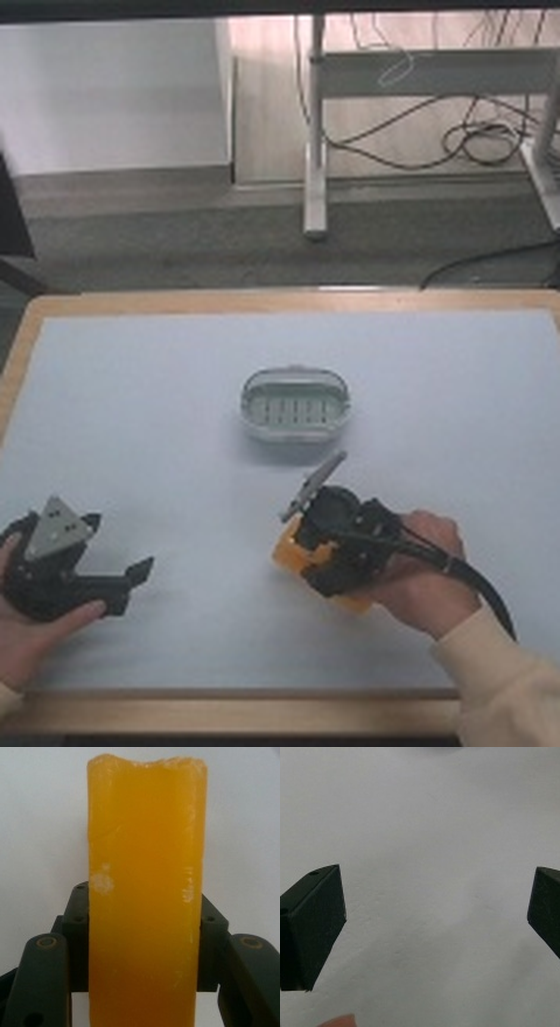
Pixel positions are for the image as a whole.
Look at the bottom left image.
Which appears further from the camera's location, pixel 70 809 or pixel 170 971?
pixel 70 809

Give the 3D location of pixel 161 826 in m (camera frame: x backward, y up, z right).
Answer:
(-0.068, 0.016, 0.005)

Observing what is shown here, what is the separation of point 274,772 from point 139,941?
15.9 centimetres

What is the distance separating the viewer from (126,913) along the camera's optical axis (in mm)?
71

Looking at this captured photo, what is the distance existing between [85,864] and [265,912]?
11.3cm

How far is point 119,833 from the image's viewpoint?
68 mm

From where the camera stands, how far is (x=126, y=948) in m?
0.072

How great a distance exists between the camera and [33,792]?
149 millimetres

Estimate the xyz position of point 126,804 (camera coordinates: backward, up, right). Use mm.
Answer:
(-67, 22, -4)

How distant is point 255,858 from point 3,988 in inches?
6.08

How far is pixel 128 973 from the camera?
2.89 inches

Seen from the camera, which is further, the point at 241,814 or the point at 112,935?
the point at 241,814

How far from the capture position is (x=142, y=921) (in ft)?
0.235

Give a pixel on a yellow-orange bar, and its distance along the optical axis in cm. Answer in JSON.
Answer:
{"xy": [145, 892], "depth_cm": 7.0}

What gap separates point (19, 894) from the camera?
0.467ft

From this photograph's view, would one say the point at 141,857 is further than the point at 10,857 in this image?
No

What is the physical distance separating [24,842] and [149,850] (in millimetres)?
107

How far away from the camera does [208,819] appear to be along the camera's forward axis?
0.163m
